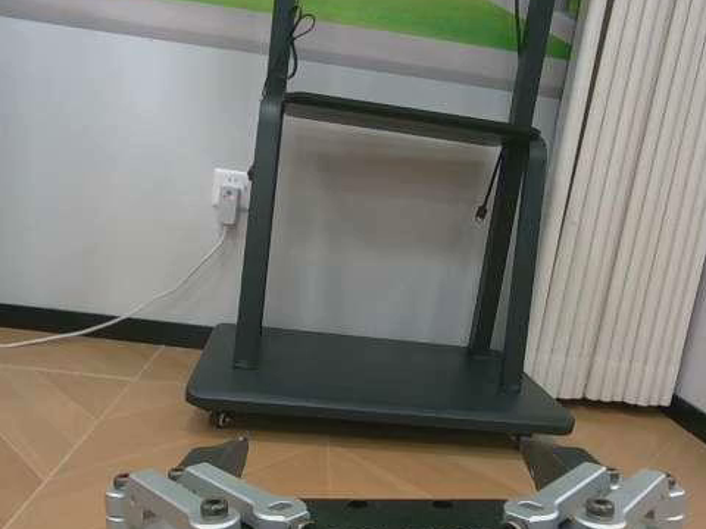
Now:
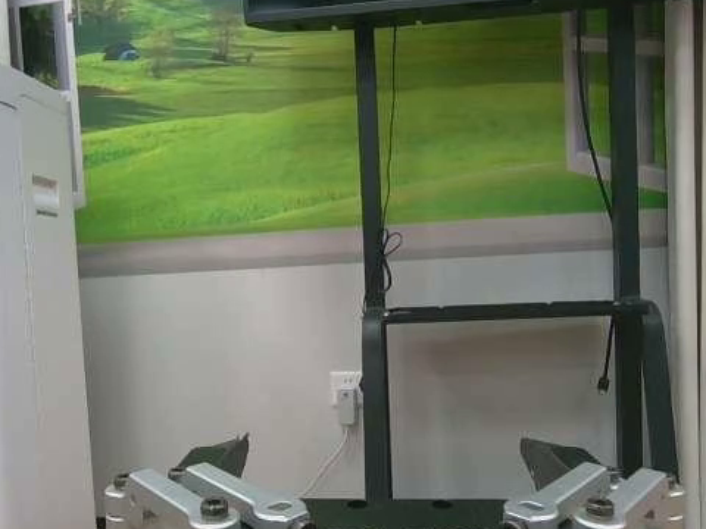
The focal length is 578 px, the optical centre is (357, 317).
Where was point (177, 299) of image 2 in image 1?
[45, 55]
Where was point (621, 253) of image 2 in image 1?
[521, 93]
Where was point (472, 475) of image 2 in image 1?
[344, 293]
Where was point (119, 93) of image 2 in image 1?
out of view
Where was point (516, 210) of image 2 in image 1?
[431, 31]
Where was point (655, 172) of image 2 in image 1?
[566, 21]
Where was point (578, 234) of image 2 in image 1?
[484, 69]
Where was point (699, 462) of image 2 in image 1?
[547, 295]
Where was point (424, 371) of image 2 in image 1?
[312, 182]
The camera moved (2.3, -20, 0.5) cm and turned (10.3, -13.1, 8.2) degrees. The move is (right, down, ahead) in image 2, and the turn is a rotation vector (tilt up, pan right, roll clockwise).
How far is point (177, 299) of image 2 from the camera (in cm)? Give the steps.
Same point in image 1: (45, 55)
Lens distortion: small
Corrected for the turn = (45, 55) rotated by (-10.3, 13.1, -8.2) degrees = (189, 220)
Shift in y = 220 - 299 = -79 px
Pixels from centre = 220 - 317 = -97 px
Depth = (focal length * move down - pixels from centre * move ahead) / shift = (578 * (-20) - (-97) * 0.5) / (-79) = (-11560 - (-48.5)) / (-79) = -11511.5 / (-79) = 145.7 cm
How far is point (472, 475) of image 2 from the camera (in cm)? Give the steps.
Same point in image 1: (344, 293)
Lens distortion: small
Corrected for the turn = (344, 293) rotated by (-10.3, 13.1, -8.2) degrees = (482, 391)
Shift in y = 391 - 475 = -84 px
Pixels from centre = 391 - 317 = 74 px
Depth = (focal length * move down - pixels from centre * move ahead) / shift = (578 * (-20) - 74 * 0.5) / (-84) = (-11560 - 37) / (-84) = -11597 / (-84) = 138.1 cm
